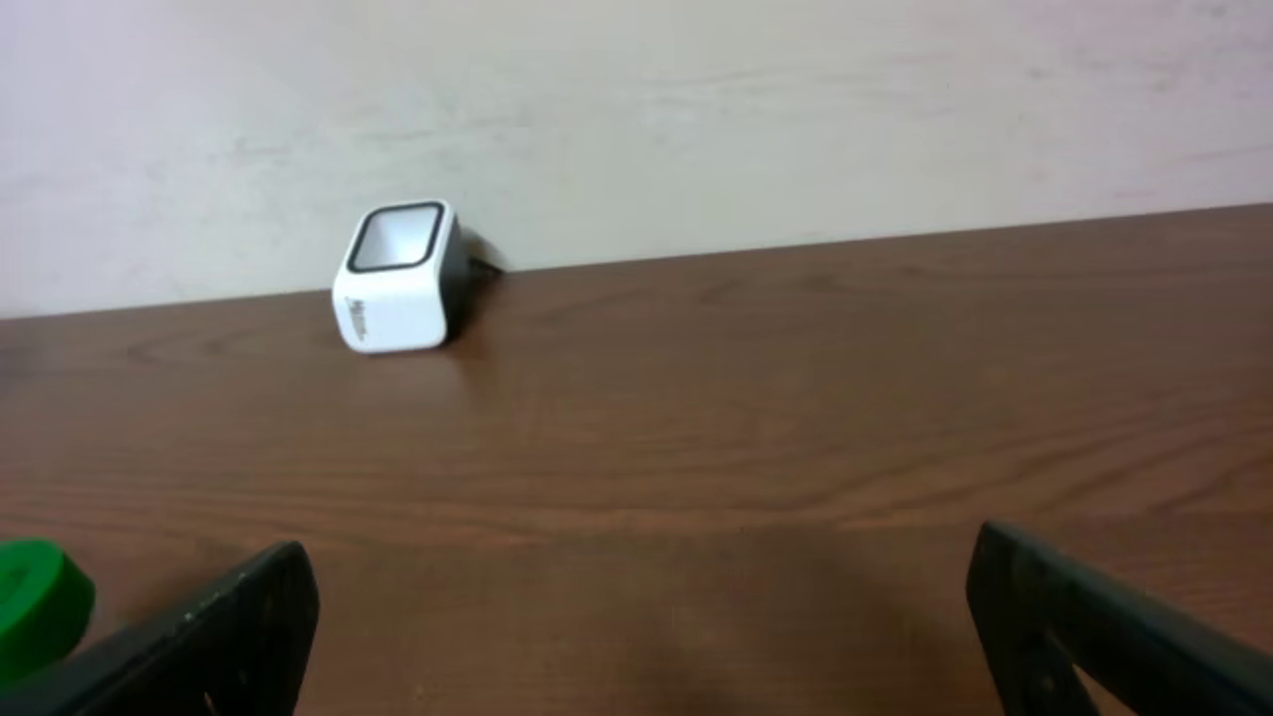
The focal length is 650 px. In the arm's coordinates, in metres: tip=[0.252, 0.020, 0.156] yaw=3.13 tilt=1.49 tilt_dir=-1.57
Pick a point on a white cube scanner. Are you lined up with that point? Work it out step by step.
White cube scanner: at (400, 291)
Spot straight below the gripper: below the image
Error right in the image ≈ -0.185 m
Error up in the image ≈ 0.370 m
Image right, in the arm's axes = (cos(yaw), sin(yaw)) = (cos(3.13), sin(3.13)) = (-1.000, 0.012)
Image up, in the arm's axes = (-sin(yaw), cos(yaw)) = (-0.012, -1.000)
Move = error right × image right + error up × image up = -0.185 × (-1.000, 0.012) + 0.370 × (-0.012, -1.000) = (0.181, -0.372) m
Goal = tip + move = (0.252, 0.020) + (0.181, -0.372) = (0.433, -0.352) m
Length of the move = √(0.181² + (-0.372)²) = 0.414 m
Lined up (within 0.02 m)? 0.414 ≥ 0.02, so no
